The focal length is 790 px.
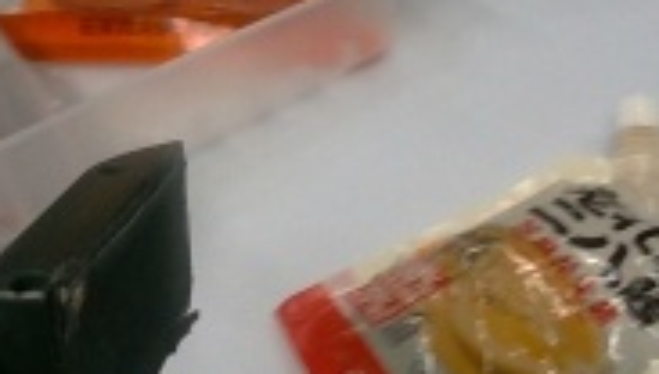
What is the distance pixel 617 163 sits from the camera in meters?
0.282

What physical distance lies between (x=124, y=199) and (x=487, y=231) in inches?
7.73

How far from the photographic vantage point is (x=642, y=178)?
0.900 ft

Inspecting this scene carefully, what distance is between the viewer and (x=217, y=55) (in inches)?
11.74

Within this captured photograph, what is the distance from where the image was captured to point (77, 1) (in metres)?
0.360

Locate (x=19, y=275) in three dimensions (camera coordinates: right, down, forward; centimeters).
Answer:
(-2.7, 0.8, 6.9)

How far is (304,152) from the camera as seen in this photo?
32.3cm

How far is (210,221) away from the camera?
0.302m

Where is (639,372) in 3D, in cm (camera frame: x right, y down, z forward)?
(9.1, 5.5, 22.8)

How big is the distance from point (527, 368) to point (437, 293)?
0.120ft

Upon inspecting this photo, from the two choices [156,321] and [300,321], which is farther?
[300,321]

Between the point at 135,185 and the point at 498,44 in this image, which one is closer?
the point at 135,185

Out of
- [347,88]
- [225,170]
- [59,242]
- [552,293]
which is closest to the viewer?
[59,242]

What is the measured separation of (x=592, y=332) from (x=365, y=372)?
0.069 meters

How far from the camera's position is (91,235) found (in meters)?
0.076

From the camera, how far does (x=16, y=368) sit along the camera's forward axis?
68mm

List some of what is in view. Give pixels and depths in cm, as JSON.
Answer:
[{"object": "pouch", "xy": [513, 329], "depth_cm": 23.7}]

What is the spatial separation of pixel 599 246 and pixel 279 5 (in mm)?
183
